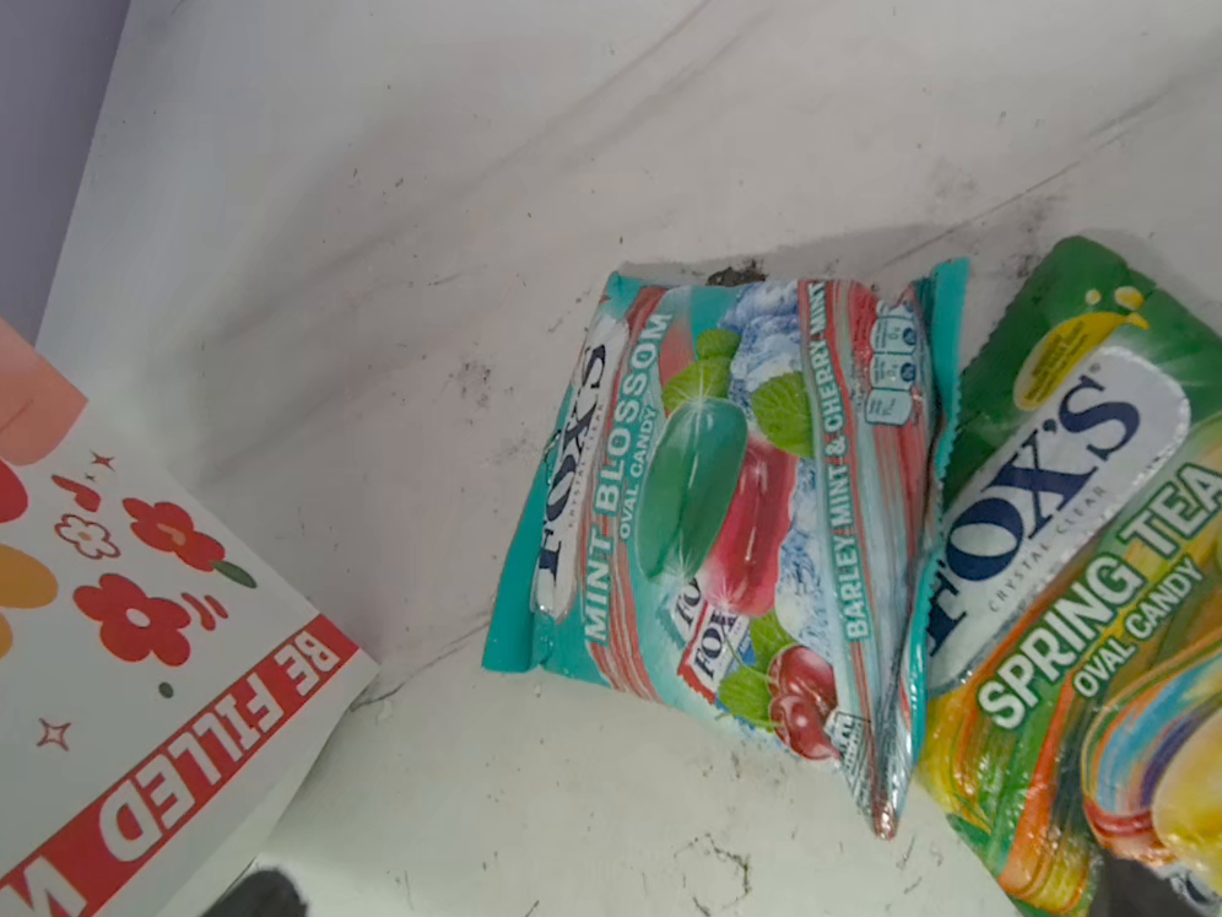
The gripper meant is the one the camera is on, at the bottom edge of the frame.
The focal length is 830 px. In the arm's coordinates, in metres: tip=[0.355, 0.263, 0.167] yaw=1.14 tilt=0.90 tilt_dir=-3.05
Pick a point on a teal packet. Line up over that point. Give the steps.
Teal packet: pixel (709, 577)
Spot straight below the gripper: (951, 790)
Error right in the picture ≈ -0.053 m
Error up in the picture ≈ 0.049 m
Picture right, in the arm's axes = (cos(yaw), sin(yaw)) = (cos(1.14), sin(1.14)) = (0.418, 0.909)
Picture up, in the arm's axes = (-sin(yaw), cos(yaw)) = (-0.909, 0.418)
Move = error right * picture right + error up * picture up = -0.053 * (0.418, 0.909) + 0.049 * (-0.909, 0.418) = (-0.067, -0.028) m
New position = tip + move = (0.355, 0.263) + (-0.067, -0.028) = (0.288, 0.235) m
Length of the move = sqrt((-0.067)^2 + (-0.028)^2) = 0.073 m
Lined up to begin with (within 0.02 m)? 0.073 >= 0.02, so no
